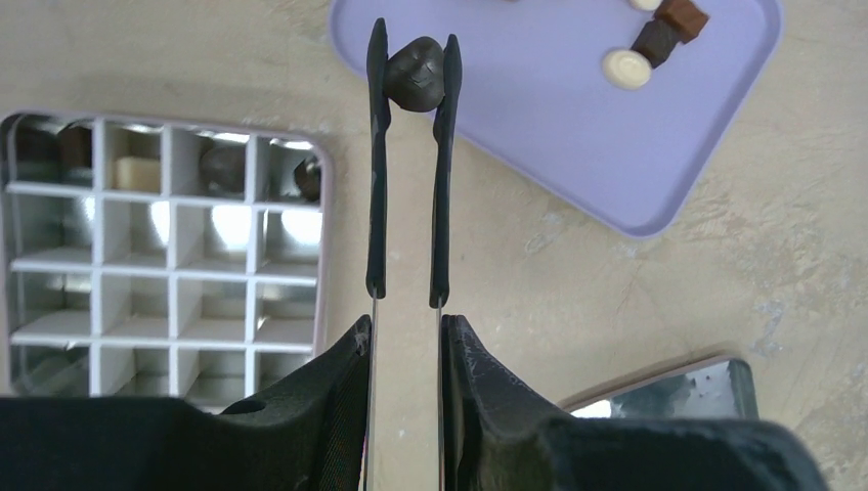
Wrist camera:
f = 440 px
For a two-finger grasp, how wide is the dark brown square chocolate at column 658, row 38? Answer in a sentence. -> I'd say 0.028 m.
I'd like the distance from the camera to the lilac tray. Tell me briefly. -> Maybe 0.351 m.
